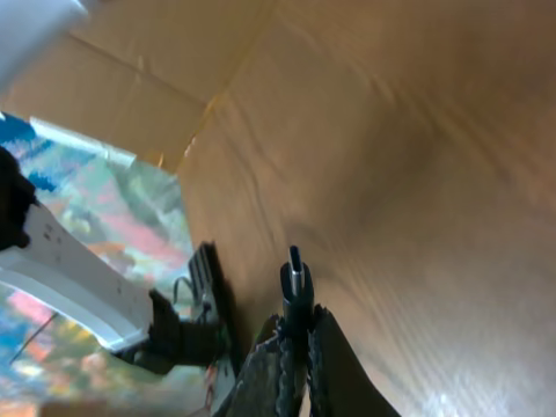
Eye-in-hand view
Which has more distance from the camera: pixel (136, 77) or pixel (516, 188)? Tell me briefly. Between pixel (136, 77) and pixel (516, 188), the one that lies farther from the camera is pixel (136, 77).
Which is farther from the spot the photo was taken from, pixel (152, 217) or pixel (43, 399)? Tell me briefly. Comparing pixel (152, 217) with pixel (43, 399), the object at greater depth is pixel (43, 399).
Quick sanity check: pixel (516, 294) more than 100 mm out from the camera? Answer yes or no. yes
